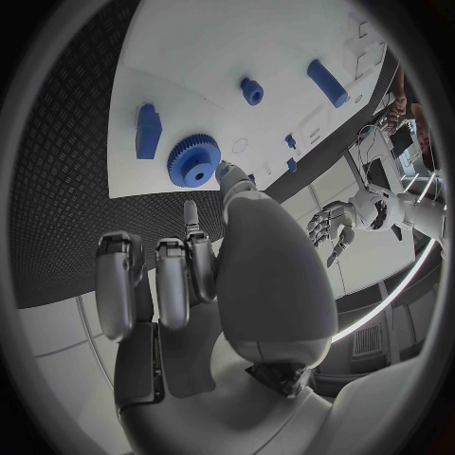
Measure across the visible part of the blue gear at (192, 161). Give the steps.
True span ≈ 5.6 cm
Edges: (179, 186), (207, 134)
Span in pixels = √((207 - 179)² + (186 - 134)²) = 59 px
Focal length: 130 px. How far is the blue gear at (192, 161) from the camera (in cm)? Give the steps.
Depth = focal length · true span / span in pixels = 130 · 5.6 / 59 = 12.3 cm
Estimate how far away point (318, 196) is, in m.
1.239
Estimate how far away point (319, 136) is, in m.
0.223
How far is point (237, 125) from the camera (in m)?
0.125
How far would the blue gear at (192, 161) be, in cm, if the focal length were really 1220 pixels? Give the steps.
Depth = focal length · true span / span in pixels = 1220 · 5.6 / 59 = 115.8 cm
